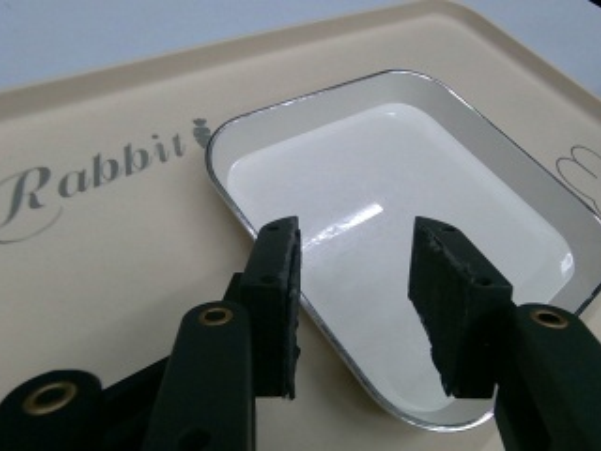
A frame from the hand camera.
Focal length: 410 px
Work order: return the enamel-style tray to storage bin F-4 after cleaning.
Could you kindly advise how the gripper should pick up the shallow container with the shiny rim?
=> Grip one side wall gently at the rim and keep the container level as you lift it.
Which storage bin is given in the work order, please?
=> Bin F-4
Estimate depth: the dish at <393, 179>.
=> 21.1 centimeters or so.
How far does the point at <498, 113> lie from the point of view of this shot?
=> About 26.3 centimeters.
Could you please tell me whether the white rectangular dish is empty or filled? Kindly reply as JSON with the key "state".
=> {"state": "empty"}
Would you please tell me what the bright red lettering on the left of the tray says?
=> The lettering is actually grey, and it says "Rabbit".
